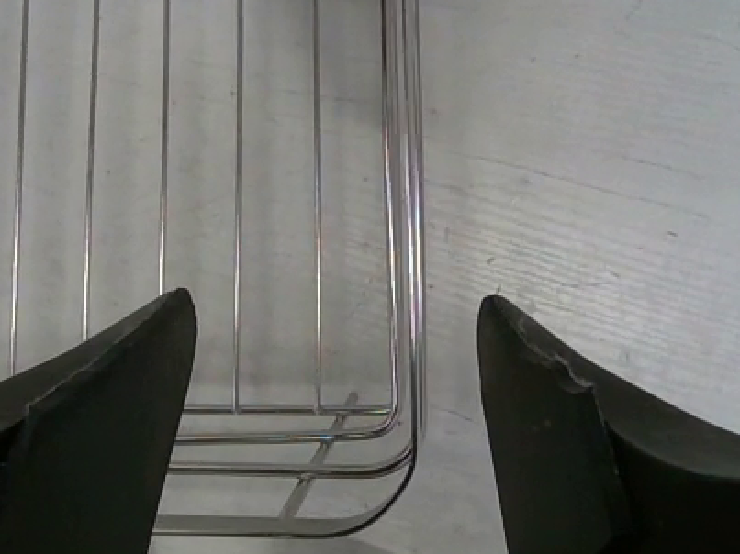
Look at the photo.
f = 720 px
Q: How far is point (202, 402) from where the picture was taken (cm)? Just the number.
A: 28.5
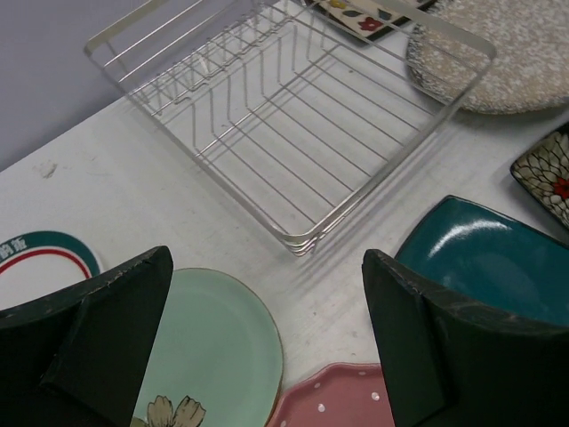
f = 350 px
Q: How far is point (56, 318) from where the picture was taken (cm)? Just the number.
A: 7.5
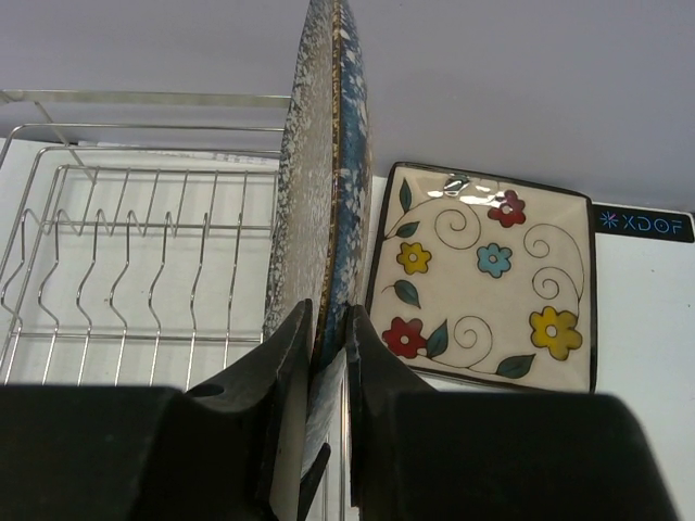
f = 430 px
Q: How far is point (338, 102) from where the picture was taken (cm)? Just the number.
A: 11.8
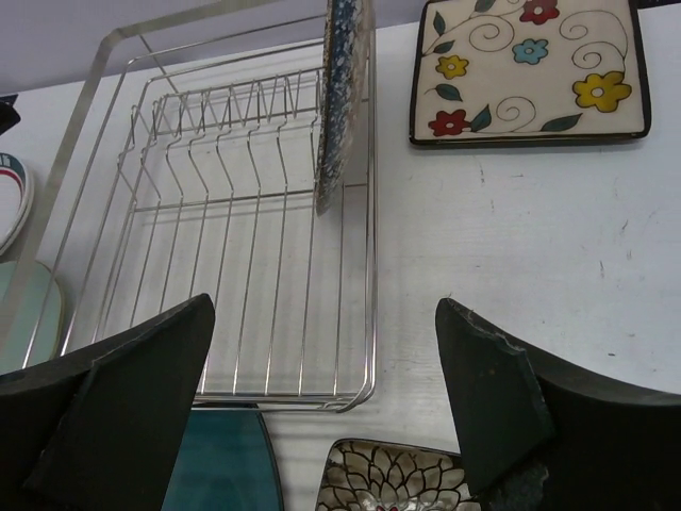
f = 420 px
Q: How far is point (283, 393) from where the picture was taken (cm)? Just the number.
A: 36.2
